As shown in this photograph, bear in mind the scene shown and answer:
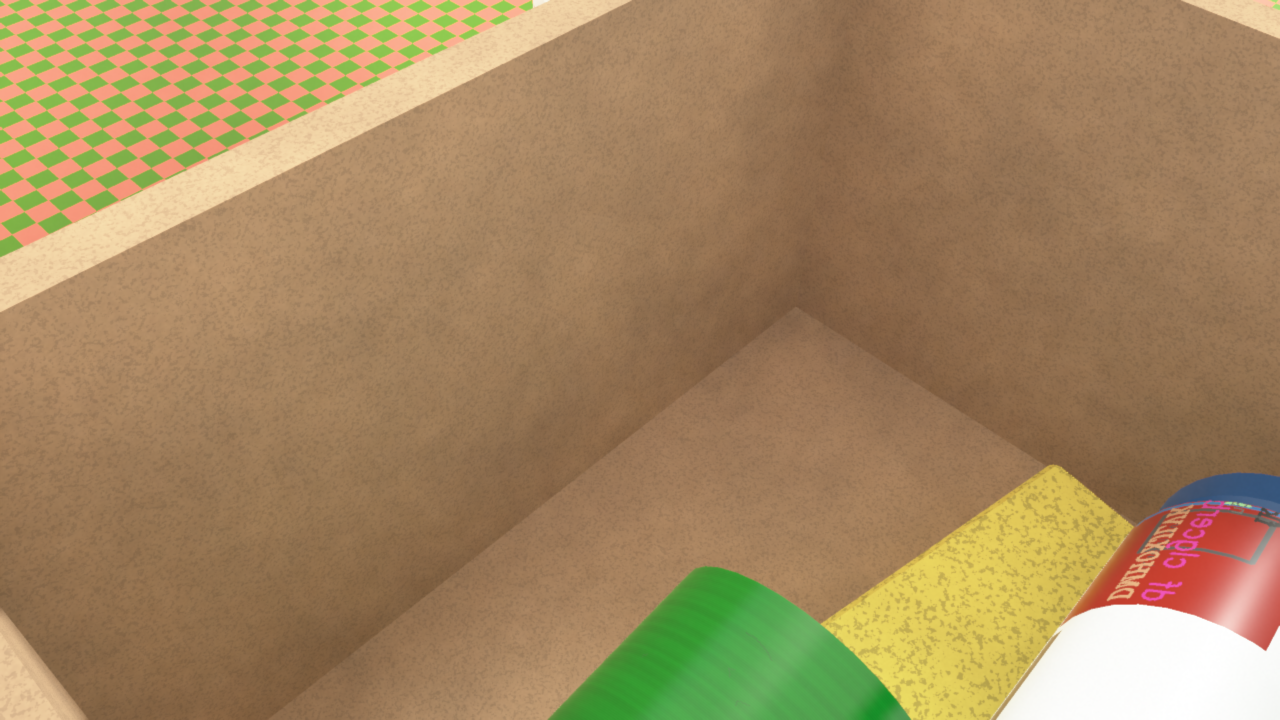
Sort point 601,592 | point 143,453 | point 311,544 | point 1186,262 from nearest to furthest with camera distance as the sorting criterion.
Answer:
point 143,453
point 311,544
point 1186,262
point 601,592

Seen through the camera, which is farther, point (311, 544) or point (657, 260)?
point (657, 260)

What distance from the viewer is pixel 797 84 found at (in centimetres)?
33.5

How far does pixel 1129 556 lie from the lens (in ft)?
0.81

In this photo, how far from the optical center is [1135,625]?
22.0cm

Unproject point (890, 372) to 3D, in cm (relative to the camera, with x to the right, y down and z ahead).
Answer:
(9.3, 0.5, 40.5)

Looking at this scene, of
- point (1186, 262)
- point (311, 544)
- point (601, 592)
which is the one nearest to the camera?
point (311, 544)

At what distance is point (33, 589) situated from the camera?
8.58 inches

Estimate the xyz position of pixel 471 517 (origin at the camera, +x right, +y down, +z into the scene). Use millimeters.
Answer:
(-51, 48, 330)

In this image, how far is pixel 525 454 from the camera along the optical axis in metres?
0.33

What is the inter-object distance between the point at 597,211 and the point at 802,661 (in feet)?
0.44

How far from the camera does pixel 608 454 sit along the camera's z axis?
0.38 meters

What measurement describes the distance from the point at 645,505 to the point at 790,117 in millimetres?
134

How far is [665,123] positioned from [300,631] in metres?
0.17

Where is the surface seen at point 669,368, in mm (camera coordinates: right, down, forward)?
(10, 3, 375)

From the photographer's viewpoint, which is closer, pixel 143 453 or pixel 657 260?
pixel 143 453

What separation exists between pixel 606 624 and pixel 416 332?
118mm

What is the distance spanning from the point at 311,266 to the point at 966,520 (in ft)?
0.77

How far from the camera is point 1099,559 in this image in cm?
30.5

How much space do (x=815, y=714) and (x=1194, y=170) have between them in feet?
0.59

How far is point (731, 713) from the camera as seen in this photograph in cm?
20.4

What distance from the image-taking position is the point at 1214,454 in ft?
1.06
